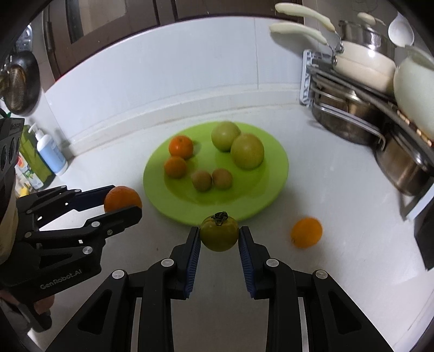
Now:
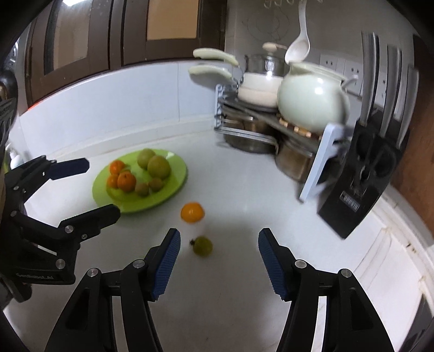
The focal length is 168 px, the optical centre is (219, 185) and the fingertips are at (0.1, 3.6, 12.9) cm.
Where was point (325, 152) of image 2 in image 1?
out of view
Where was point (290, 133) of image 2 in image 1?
[412, 133]
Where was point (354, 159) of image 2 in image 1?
out of view
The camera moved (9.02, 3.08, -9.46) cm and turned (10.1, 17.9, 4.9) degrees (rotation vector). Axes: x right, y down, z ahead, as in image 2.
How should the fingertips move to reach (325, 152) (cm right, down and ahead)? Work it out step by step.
Match in image 1: out of view, so can't triangulate
Estimated depth ≈ 22.6 cm
Right of the camera ≈ 17.1 cm
Down from the camera ≈ -5.4 cm
From the fingertips = (right, down, depth) - fingertips = (17.1, -5.4, 22.6) - (0.1, 3.6, 12.9) = (17.0, -9.0, 9.7) cm
If I closed now, would that point be between the fingertips? no
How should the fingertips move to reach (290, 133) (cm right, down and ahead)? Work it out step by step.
Match in image 1: (412, 133)
Lens distortion: too large to triangulate
Estimated depth ≈ 28.6 cm
Right of the camera ≈ 13.4 cm
Down from the camera ≈ -10.0 cm
From the fingertips = (right, down, depth) - fingertips = (13.4, -10.0, 28.6) - (0.1, 3.6, 12.9) = (13.3, -13.6, 15.7) cm
If I closed now, would that point be between the fingertips? no
